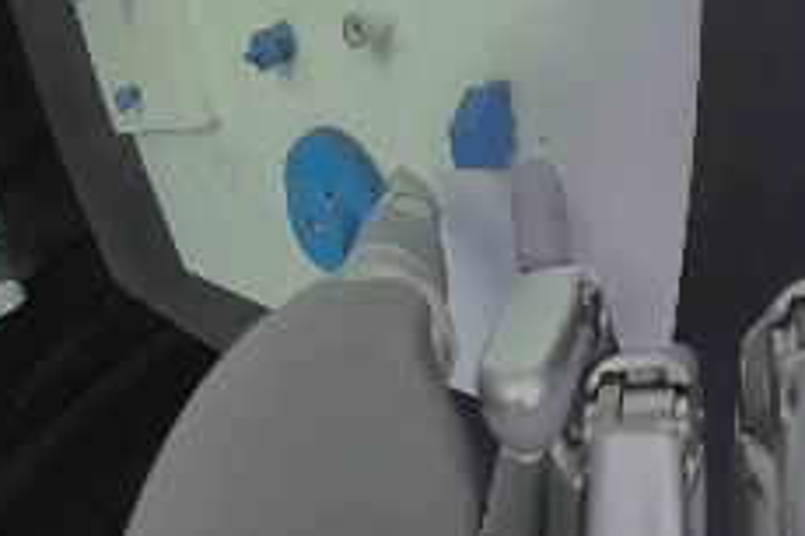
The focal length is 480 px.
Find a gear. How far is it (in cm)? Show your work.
Pixel: (330, 201)
Opposite edges: (297, 238), (353, 141)
Size in pixels = √((353 − 297)² + (238 − 141)²) = 112 px
Actual size ≈ 4.7 cm
Distance from the camera = focal length × actual size ÷ size in pixels = 480 × 4.7 ÷ 112 = 20.1 cm
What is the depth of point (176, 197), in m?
0.302
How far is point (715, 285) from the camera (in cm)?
14.7
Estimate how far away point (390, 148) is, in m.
0.186
